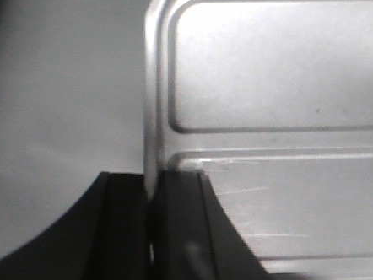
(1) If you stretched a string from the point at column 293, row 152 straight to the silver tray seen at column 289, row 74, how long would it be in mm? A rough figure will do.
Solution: Roughly 25 mm.
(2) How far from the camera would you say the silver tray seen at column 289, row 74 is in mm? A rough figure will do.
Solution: Roughly 135 mm.
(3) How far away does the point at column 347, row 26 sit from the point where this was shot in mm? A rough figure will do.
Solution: Roughly 136 mm.
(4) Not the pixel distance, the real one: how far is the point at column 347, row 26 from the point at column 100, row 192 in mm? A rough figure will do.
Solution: Roughly 93 mm.
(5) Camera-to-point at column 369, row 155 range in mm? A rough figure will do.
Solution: Roughly 142 mm.
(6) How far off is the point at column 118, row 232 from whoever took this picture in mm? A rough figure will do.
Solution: Roughly 88 mm.
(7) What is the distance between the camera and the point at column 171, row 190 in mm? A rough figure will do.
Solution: Roughly 101 mm.
